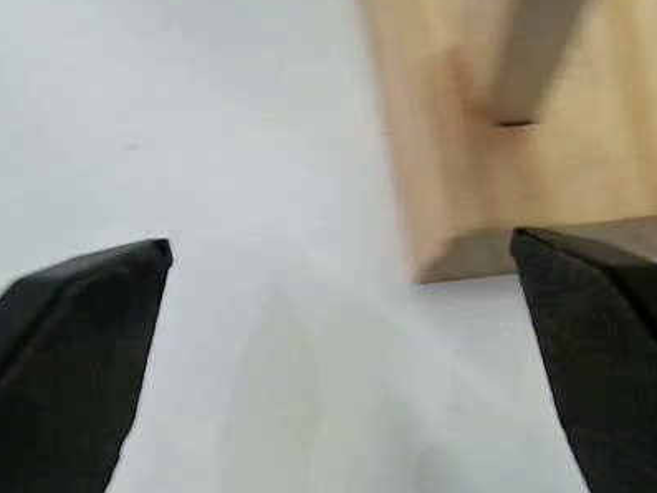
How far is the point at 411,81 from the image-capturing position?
0.464 ft

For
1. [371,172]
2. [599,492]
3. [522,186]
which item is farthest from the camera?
[371,172]

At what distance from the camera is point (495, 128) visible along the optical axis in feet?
0.432

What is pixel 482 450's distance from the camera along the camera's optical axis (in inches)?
5.25

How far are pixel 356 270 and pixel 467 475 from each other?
0.208 ft

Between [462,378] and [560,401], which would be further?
[462,378]

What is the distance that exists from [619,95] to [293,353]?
0.117m

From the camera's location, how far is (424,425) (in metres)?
0.136

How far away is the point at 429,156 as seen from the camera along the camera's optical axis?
0.131 metres

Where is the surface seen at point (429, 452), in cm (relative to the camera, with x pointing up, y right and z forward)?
(-5.3, 2.6, 13.2)

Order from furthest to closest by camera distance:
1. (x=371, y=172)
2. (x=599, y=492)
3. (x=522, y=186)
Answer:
1. (x=371, y=172)
2. (x=522, y=186)
3. (x=599, y=492)

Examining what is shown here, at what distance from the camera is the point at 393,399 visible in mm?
139

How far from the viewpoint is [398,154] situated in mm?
175

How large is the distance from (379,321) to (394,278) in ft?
0.051

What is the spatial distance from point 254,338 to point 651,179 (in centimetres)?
11.7

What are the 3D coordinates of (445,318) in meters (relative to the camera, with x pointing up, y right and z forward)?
(-0.021, 0.035, 0.151)

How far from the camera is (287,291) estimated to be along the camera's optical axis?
15.4cm

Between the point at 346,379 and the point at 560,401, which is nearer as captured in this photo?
the point at 560,401

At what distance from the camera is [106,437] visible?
7.4 cm

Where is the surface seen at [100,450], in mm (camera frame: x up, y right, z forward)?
(-30, -33, 72)

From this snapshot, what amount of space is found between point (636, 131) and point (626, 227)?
3.1 centimetres

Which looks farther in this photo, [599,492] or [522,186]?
[522,186]

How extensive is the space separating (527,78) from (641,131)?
0.167 ft
